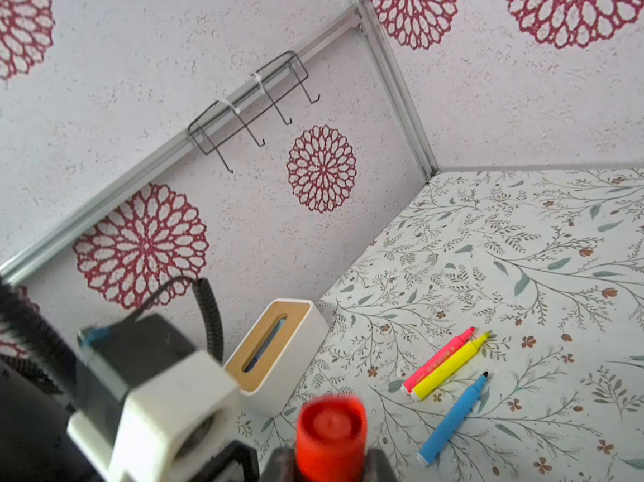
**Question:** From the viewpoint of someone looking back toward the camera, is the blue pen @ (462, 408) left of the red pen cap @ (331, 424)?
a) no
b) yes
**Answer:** b) yes

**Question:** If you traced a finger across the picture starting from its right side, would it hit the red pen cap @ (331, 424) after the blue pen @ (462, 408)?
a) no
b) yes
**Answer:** b) yes

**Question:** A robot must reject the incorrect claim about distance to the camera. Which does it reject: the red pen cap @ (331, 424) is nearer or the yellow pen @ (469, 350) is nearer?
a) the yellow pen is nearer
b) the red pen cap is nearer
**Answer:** a) the yellow pen is nearer

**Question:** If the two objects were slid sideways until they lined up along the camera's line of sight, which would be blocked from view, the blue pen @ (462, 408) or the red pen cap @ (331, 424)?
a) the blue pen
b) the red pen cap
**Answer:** a) the blue pen

